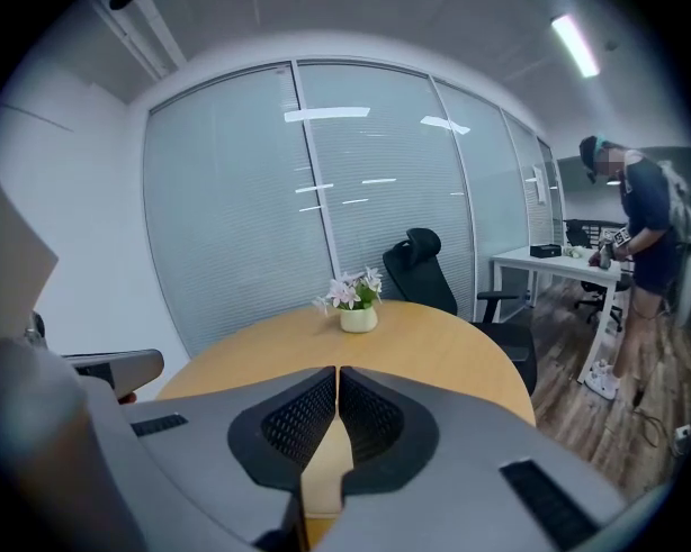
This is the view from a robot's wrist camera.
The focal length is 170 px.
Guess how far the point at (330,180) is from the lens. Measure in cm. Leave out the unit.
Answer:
84.5
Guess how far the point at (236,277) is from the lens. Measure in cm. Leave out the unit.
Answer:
81.8
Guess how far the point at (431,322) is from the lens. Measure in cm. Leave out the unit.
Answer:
49.8
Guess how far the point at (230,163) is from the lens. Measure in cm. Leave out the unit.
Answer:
71.5
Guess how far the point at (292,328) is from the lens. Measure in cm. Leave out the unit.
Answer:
64.9
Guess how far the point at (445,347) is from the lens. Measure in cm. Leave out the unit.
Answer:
36.8
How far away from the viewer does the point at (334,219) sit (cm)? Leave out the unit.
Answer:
88.4
